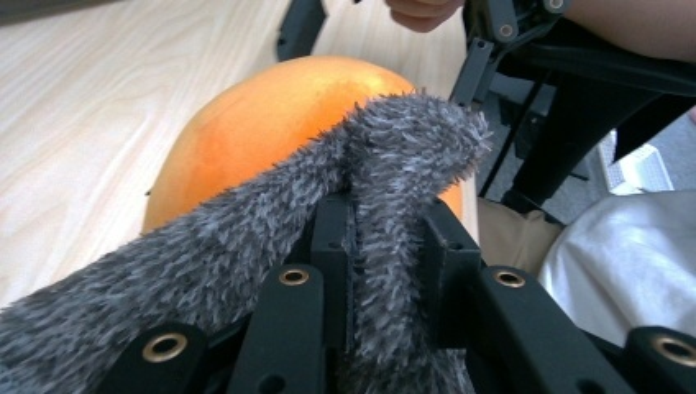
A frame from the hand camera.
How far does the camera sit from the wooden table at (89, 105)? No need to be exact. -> The distance from the camera to the wooden table at (89, 105) is 22 cm.
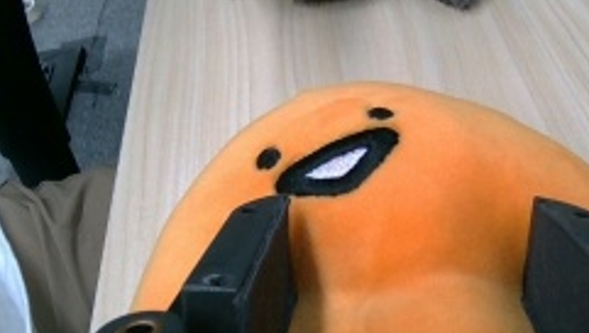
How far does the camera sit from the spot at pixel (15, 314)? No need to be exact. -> The distance from the camera to the spot at pixel (15, 314) is 30 cm.
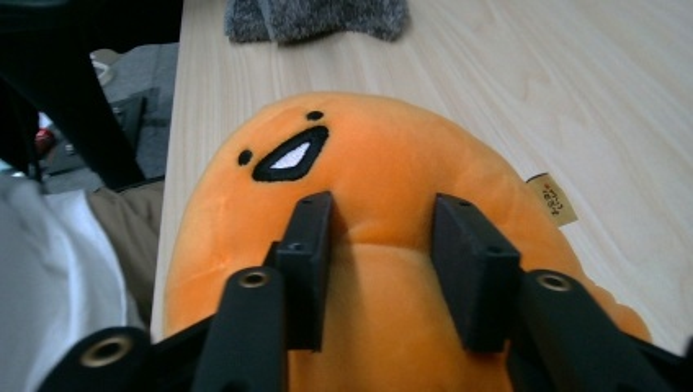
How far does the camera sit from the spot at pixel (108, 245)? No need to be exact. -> The distance from the camera to the spot at pixel (108, 245) is 29 cm.
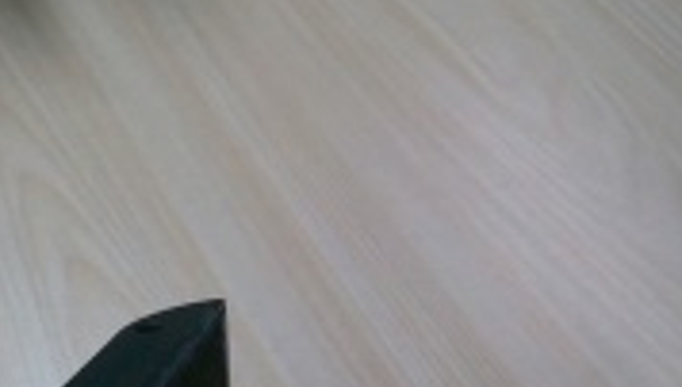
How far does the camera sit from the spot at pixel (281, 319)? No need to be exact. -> The distance from the camera to the spot at pixel (281, 319) is 26 cm.
